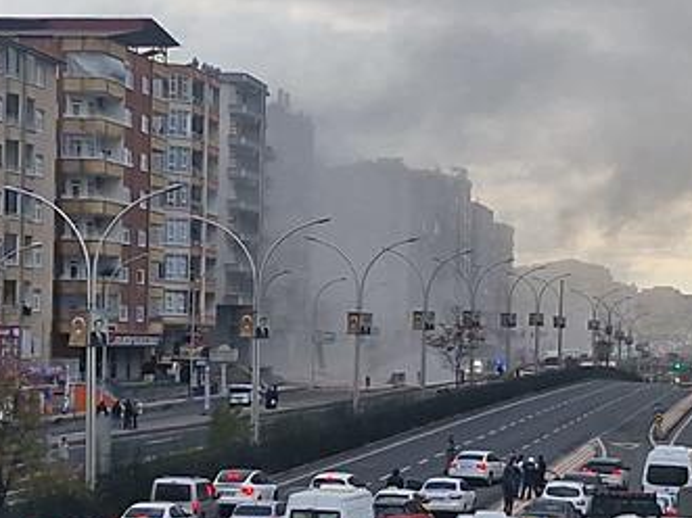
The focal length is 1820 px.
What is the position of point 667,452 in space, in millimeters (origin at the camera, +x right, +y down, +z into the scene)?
(9428, 5662, 52696)

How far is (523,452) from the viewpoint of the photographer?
7728 centimetres

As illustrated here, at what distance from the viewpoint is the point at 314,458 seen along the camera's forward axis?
68302 mm

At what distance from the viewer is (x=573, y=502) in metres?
47.0

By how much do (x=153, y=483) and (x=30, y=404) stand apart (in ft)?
13.9

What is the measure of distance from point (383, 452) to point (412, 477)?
34.2 feet

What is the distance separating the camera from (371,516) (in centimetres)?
4259

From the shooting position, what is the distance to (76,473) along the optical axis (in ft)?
161

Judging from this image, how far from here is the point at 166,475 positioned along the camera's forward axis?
51.3m

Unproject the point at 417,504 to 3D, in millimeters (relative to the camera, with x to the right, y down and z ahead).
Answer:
(1868, 6462, 47639)

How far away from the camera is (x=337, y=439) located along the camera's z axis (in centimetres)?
7158

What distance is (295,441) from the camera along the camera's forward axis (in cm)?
6561

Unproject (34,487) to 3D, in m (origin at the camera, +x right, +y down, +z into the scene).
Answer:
(-7.62, 5.62, 44.94)

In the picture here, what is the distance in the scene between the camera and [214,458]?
56.4m
